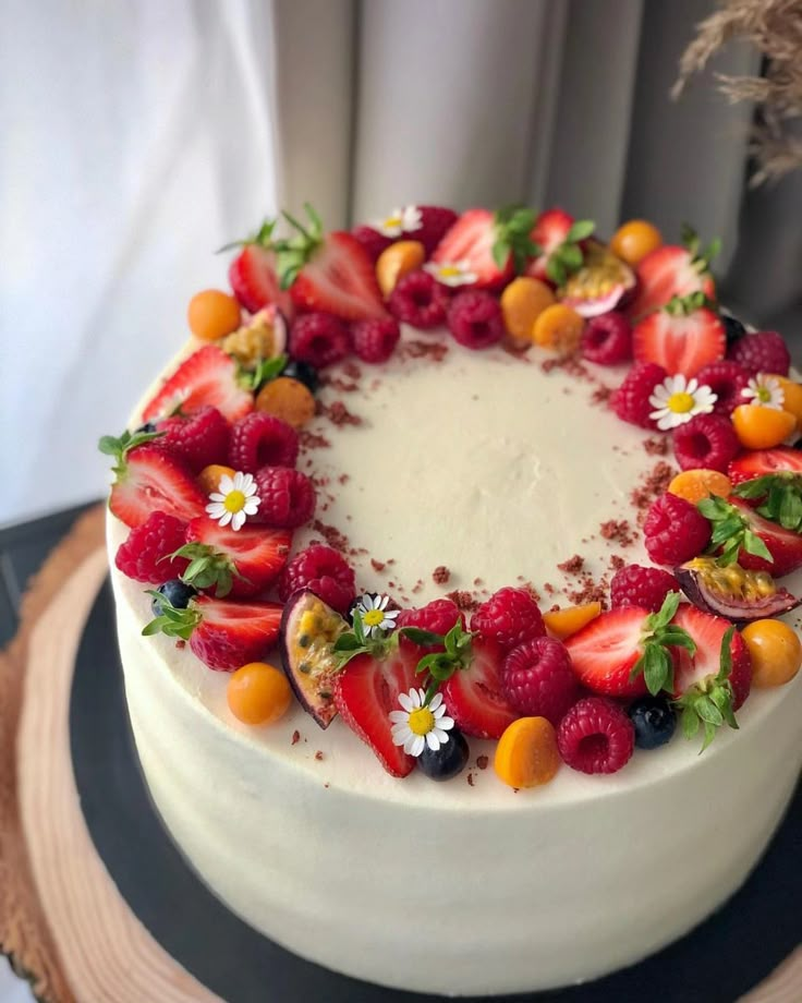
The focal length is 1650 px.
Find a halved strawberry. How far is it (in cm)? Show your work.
Location: (220, 629)
Opposite edges: (150, 620), (277, 636)
Size in pixels = sqrt((277 - 150)**2 + (636 - 620)**2) = 128 px
True size ~ 4.0 cm
Distance = focal length * true size / size in pixels = 1650 * 4.0 / 128 = 51.6 cm
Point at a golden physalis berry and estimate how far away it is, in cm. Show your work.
Location: (527, 753)
Opposite edges: (513, 786), (543, 717)
Size in pixels = sqrt((543 - 513)**2 + (786 - 717)**2) = 75 px
True size ~ 2.2 cm
Distance = focal length * true size / size in pixels = 1650 * 2.2 / 75 = 48.4 cm
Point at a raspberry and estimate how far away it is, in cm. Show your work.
Location: (539, 679)
Opposite edges: (524, 644), (558, 723)
Size in pixels = sqrt((558 - 524)**2 + (723 - 644)**2) = 86 px
True size ~ 2.6 cm
Distance = focal length * true size / size in pixels = 1650 * 2.6 / 86 = 49.9 cm
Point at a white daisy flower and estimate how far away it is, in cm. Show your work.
Location: (680, 401)
Opposite edges: (649, 413), (712, 390)
Size in pixels = sqrt((712 - 649)**2 + (413 - 390)**2) = 67 px
True size ~ 2.4 cm
Distance = focal length * true size / size in pixels = 1650 * 2.4 / 67 = 59.1 cm
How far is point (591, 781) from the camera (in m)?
0.498
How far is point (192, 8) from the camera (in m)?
0.670
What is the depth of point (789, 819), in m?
0.604
